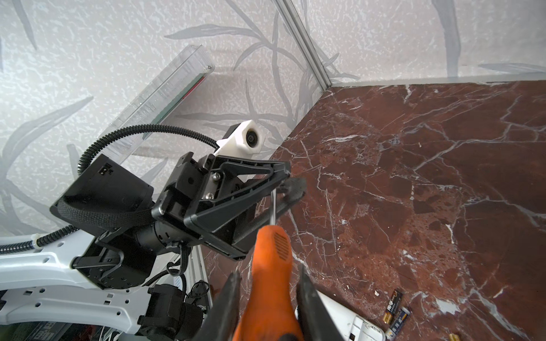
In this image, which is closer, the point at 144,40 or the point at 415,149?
the point at 415,149

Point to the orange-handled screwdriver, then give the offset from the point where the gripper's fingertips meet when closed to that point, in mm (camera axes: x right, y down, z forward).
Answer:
(271, 245), offset (4, -16, 2)

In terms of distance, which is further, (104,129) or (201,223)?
(104,129)

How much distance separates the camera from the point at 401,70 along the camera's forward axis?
51.1 centimetres

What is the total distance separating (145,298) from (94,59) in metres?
0.538

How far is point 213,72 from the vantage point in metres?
0.600

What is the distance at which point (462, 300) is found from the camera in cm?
23.3

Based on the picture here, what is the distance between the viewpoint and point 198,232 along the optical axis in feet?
0.505

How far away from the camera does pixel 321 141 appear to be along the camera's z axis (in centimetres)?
56.7

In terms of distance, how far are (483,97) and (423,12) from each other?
0.640 ft

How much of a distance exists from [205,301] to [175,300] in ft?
0.352

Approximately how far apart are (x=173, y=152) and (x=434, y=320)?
0.678 m

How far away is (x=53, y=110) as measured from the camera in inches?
18.63

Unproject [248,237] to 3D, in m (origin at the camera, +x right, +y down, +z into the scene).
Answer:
(-0.016, 0.054, 0.167)

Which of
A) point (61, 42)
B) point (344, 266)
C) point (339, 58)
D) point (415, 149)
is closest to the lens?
point (344, 266)

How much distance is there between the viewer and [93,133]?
1.702ft

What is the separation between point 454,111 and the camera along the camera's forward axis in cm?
36.8

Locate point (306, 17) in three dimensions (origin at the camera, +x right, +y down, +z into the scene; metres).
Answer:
(0.129, -0.461, 0.611)
